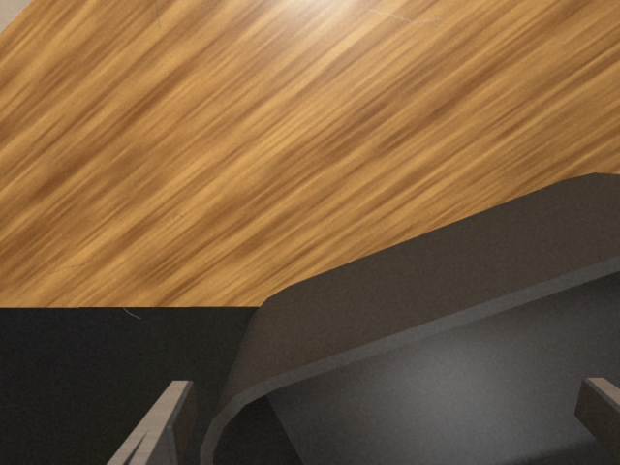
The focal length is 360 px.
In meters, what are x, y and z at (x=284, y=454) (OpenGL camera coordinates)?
(-0.016, -0.136, -0.220)

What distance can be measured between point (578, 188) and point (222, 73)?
0.598ft

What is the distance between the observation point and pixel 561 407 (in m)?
0.22

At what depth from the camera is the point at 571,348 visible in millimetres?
211

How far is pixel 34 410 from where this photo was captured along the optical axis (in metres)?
0.24

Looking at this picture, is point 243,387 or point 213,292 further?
point 213,292

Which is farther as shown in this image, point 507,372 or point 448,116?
point 507,372

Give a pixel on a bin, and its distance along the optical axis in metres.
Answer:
[449, 376], 0.219 metres

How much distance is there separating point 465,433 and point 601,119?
198mm

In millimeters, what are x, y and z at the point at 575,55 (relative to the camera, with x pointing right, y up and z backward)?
(128, 85, -173)

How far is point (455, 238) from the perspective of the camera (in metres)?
0.18

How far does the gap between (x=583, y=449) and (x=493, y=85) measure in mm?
235

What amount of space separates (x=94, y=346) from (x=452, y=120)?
24.8cm

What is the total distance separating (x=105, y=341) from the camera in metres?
0.23

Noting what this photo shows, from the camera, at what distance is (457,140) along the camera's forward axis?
0.18m

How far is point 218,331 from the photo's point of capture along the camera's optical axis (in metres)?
0.22

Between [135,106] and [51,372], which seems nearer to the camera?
[135,106]

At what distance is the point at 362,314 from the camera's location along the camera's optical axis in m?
0.15
